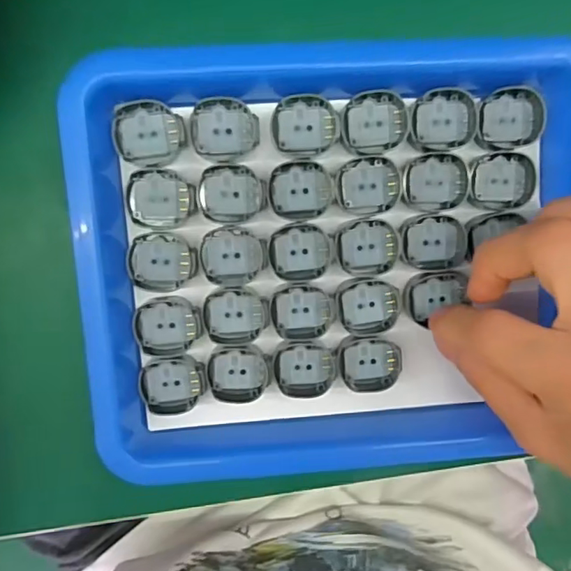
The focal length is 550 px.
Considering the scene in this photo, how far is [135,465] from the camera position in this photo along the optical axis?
0.23 meters

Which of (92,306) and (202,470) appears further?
(202,470)

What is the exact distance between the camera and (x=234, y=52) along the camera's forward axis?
9.68 inches

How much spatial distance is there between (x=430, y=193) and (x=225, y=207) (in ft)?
0.29

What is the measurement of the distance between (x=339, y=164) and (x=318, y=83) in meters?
0.04

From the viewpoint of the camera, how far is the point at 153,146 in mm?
229

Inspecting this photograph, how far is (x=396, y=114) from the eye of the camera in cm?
23.2

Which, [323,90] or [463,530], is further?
[463,530]

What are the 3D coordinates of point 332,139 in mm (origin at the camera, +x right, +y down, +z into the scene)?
(20, -61, 232)

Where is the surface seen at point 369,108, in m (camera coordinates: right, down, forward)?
(0.035, -0.074, 0.231)

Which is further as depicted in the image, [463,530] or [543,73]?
[463,530]

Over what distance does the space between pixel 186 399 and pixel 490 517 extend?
0.744 feet

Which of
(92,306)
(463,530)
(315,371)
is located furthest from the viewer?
(463,530)

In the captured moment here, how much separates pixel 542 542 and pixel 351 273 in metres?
1.14

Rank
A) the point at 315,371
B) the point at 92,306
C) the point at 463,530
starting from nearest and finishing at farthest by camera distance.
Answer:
the point at 92,306
the point at 315,371
the point at 463,530

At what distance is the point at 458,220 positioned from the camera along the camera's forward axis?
0.24 meters

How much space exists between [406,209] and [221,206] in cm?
8.0

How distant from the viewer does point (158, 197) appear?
0.762 feet

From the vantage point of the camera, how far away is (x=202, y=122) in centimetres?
22.8

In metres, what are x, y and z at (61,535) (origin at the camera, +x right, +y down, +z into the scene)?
(-0.149, 0.167, 0.362)

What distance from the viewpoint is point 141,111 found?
226mm

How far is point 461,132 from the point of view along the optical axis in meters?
0.23

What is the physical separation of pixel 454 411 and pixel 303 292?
0.09 m
